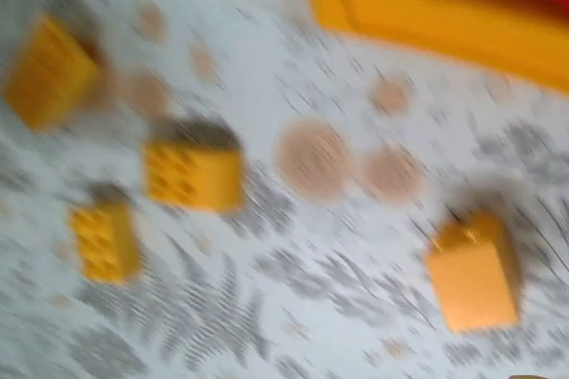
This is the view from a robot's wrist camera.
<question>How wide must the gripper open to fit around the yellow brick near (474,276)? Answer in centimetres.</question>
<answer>4.0 cm.</answer>
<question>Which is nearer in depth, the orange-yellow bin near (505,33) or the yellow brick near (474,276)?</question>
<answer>The orange-yellow bin.</answer>
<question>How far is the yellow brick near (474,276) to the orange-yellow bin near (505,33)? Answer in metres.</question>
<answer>0.097 m.</answer>
